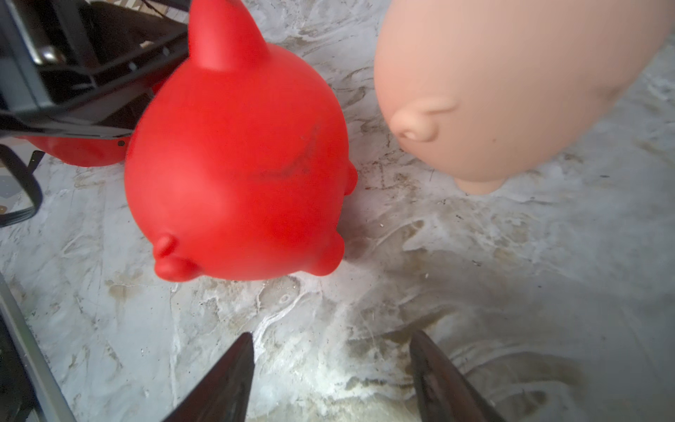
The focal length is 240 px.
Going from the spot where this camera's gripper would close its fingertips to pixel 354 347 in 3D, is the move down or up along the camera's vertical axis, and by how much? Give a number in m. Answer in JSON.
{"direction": "down", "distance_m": 0.028}

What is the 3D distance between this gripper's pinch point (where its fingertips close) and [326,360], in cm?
6.7

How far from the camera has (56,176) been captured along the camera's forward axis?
0.365m

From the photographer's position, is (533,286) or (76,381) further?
(76,381)

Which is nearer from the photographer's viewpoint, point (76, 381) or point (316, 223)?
point (316, 223)

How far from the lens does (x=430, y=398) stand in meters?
0.081

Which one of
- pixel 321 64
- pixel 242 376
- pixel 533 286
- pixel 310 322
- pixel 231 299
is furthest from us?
pixel 321 64

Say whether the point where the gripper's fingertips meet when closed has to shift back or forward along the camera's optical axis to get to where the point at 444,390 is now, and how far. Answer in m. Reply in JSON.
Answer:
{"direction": "back", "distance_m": 0.027}

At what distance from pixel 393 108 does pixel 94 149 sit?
1.029 ft

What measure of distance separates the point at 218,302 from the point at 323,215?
140 mm

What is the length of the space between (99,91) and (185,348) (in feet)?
0.583

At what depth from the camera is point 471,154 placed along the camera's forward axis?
9.7 cm

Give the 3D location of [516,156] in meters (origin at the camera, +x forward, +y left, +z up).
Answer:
(0.092, -0.072, 0.019)

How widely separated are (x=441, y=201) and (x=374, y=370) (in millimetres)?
104

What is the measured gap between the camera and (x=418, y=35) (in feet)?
0.274

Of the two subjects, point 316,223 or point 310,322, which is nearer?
point 316,223

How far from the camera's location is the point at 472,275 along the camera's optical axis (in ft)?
0.440

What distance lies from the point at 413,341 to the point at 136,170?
12.5 cm

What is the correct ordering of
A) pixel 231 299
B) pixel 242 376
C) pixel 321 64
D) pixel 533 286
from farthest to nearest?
pixel 321 64 → pixel 231 299 → pixel 533 286 → pixel 242 376

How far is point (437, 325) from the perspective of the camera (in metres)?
0.133

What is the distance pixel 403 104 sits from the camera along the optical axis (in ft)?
0.318

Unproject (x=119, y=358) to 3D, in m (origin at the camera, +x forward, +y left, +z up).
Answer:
(0.213, 0.192, -0.125)

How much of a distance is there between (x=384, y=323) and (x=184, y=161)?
0.131 m

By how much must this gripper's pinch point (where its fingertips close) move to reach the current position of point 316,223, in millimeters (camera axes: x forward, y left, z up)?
(9, 7, 45)

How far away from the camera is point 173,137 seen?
0.276ft

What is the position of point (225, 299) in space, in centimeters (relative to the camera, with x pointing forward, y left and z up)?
(19.0, 8.6, -6.7)

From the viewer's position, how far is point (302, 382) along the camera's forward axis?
0.151 metres
